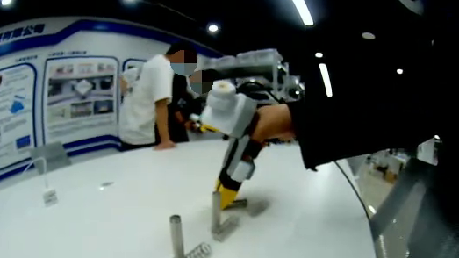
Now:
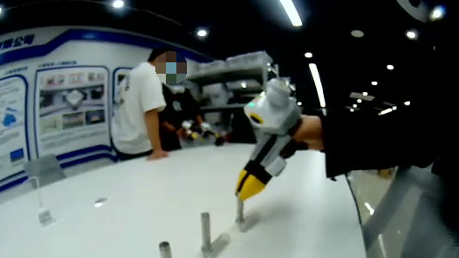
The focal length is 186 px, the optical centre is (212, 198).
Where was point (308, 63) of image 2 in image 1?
[318, 63]
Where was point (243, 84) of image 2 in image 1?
[252, 81]
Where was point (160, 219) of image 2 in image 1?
[168, 202]
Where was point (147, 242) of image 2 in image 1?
[154, 222]
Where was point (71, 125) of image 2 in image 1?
[79, 114]
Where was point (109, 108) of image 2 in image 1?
[117, 98]
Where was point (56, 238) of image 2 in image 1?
[60, 217]
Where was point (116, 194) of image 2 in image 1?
[123, 178]
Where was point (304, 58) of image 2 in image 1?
[315, 57]
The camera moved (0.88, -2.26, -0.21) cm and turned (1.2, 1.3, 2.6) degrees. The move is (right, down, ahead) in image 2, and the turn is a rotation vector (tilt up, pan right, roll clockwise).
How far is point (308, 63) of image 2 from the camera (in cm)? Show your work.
In image 1: (318, 63)
Lens distortion: too large to triangulate
Depth ≈ 280.2 cm
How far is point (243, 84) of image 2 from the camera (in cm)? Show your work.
In image 1: (252, 81)
Lens distortion: too large to triangulate
Depth ≈ 265.9 cm
